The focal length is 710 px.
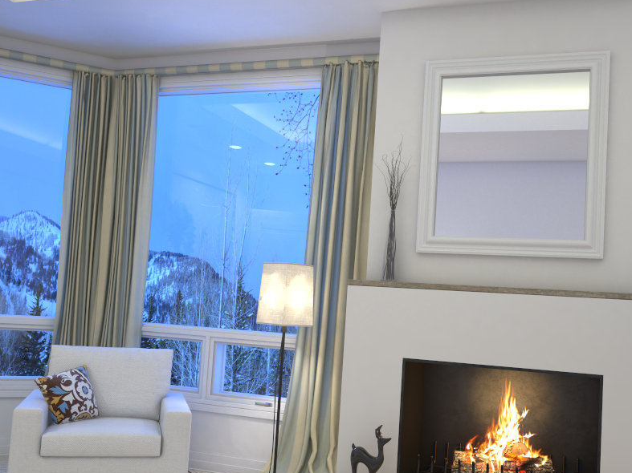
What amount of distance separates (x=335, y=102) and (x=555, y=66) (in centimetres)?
124

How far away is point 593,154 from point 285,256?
1.81 meters

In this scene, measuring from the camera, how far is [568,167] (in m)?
3.20

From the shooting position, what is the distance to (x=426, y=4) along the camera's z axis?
11.5 ft

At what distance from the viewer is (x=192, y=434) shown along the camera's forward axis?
417cm

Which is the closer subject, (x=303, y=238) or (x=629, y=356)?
(x=629, y=356)

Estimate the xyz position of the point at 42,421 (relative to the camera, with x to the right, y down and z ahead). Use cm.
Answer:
(-125, 85, 327)

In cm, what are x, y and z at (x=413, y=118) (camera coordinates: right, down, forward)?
(48, -58, 350)

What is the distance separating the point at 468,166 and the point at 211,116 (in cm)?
180

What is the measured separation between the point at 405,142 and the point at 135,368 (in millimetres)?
1844

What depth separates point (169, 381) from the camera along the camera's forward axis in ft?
12.7

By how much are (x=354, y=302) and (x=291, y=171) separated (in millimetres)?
1129

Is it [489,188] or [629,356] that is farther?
[489,188]

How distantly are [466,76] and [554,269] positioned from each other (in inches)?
39.8

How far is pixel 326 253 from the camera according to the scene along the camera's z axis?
3.95 metres

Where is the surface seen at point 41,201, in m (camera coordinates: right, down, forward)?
(-1.71, -0.22, 4.48)

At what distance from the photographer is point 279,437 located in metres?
3.94

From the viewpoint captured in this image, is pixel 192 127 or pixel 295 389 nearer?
pixel 295 389

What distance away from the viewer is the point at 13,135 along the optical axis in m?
4.43

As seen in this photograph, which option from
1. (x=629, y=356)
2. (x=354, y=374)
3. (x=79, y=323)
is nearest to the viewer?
(x=629, y=356)

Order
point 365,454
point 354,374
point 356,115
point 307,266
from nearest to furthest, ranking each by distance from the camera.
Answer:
point 365,454 → point 354,374 → point 307,266 → point 356,115

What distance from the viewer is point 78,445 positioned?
3272mm

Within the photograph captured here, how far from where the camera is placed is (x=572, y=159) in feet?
10.5
